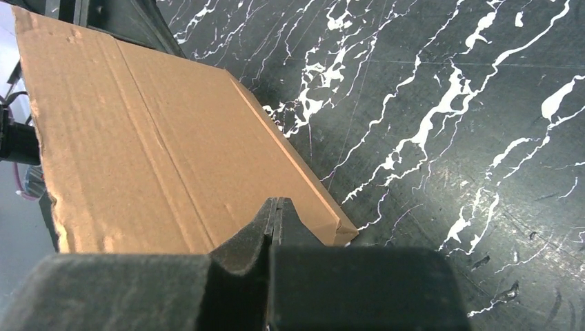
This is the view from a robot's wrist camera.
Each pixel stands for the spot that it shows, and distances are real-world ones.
The direct distance between pixel (x=421, y=229) and pixel (x=11, y=163) works out to 74.2 cm.
From the lens, pixel (x=380, y=243) is about 22.3 cm away.
Pixel (x=11, y=163) lies at roughly 57.9 cm from the camera.
As the crow flies, pixel (x=169, y=301) to pixel (x=288, y=29) is 31.8 cm.
For pixel (x=287, y=232) versus pixel (x=288, y=29), closer to the camera is pixel (x=287, y=232).
The range from the camera to pixel (x=169, y=301) is 3.0 cm.
